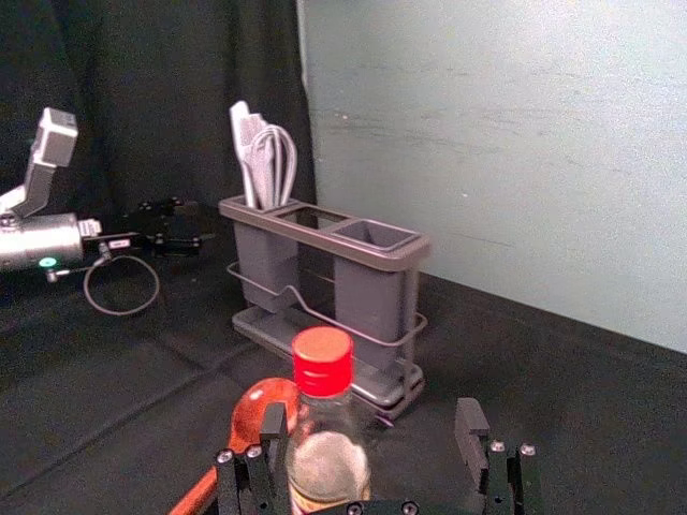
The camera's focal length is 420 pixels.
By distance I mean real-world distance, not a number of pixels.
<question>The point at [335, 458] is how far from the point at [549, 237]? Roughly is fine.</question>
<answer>737 mm</answer>
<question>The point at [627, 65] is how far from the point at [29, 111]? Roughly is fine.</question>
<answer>1006 mm</answer>
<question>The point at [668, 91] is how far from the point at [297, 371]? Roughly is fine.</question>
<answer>724 mm</answer>
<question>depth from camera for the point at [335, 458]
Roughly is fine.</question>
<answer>201 mm</answer>
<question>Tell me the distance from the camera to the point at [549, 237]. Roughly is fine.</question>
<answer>806 mm</answer>
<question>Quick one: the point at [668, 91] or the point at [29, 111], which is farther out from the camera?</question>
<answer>the point at [29, 111]</answer>
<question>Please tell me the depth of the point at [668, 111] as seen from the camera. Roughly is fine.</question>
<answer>631 mm</answer>
